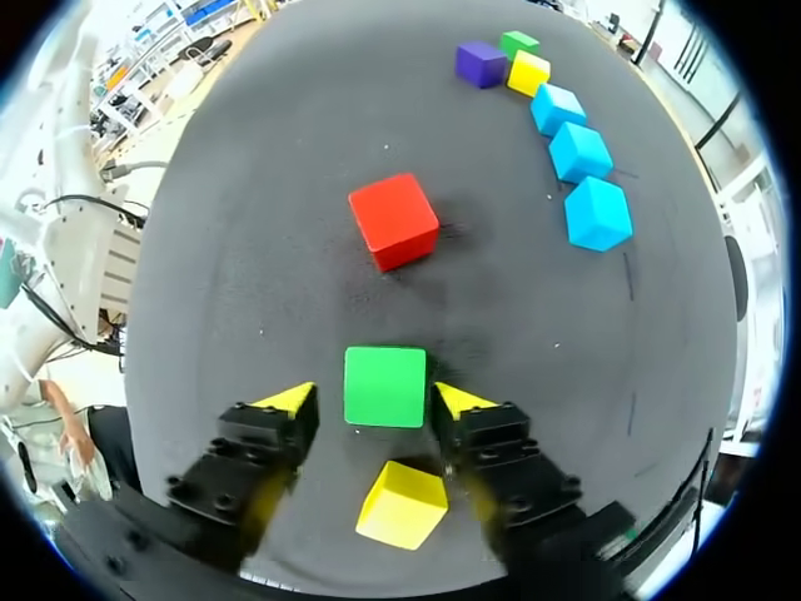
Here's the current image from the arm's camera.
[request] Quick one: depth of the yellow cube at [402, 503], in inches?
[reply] It's roughly 3.1 inches from the lens.
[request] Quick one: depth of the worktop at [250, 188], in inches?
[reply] It's roughly 5.9 inches from the lens.
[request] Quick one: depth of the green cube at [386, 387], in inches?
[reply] It's roughly 3.5 inches from the lens.
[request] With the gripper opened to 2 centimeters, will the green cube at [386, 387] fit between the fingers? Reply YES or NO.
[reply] NO
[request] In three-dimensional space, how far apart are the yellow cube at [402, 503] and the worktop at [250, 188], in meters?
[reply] Roughly 0.193 meters in a straight line.
